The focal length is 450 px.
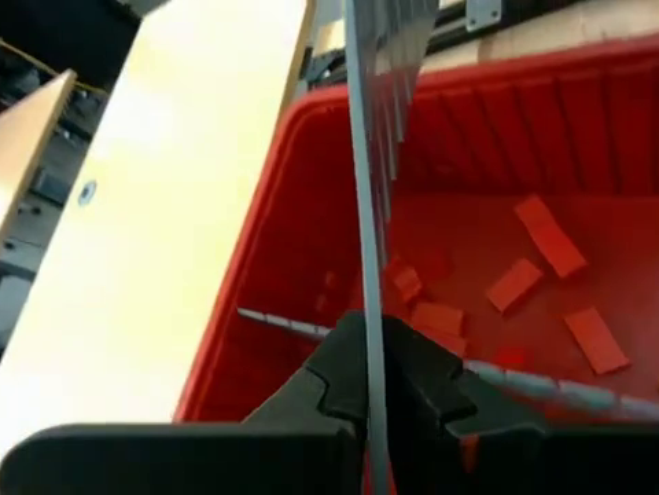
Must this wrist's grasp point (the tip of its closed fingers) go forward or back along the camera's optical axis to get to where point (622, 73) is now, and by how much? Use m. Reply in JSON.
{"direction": "forward", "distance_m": 0.202}

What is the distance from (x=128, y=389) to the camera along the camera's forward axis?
71.6 cm

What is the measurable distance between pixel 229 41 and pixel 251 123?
30.6cm

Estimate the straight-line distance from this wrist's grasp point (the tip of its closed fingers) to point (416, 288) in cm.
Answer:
42.7

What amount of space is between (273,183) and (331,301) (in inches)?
6.69

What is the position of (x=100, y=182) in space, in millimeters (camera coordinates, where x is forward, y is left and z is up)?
(1099, 567, 162)

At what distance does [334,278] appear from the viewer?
561 millimetres

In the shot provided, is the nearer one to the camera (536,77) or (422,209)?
(536,77)

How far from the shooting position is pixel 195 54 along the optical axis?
108.1 centimetres

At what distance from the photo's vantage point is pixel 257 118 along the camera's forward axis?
0.825 meters

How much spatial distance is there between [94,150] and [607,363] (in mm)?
1268

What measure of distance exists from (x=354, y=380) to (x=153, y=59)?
135.9cm

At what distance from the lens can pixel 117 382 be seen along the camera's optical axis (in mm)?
740

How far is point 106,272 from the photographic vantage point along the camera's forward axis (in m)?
0.910

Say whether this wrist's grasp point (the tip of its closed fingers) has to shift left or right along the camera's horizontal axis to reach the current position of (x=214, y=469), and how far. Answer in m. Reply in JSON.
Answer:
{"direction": "left", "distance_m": 0.019}

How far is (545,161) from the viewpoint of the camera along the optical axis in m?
0.429

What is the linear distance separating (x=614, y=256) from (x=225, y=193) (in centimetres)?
59.1

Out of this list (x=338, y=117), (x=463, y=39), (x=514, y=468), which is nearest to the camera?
(x=514, y=468)

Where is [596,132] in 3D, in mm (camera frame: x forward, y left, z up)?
(370, -223, 96)

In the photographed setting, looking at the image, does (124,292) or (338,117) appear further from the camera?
(124,292)

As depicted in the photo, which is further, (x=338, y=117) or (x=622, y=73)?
(x=338, y=117)

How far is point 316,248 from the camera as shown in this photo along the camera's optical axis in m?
0.533

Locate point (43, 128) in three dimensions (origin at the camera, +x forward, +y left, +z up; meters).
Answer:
(1.531, 0.992, 0.412)

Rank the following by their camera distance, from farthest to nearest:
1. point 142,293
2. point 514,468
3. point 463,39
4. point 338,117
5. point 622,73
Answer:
1. point 142,293
2. point 463,39
3. point 338,117
4. point 622,73
5. point 514,468

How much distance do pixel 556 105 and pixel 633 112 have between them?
0.178ft

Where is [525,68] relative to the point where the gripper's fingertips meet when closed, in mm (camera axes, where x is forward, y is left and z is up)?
(234, -141, 159)

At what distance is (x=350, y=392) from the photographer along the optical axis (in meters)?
0.066
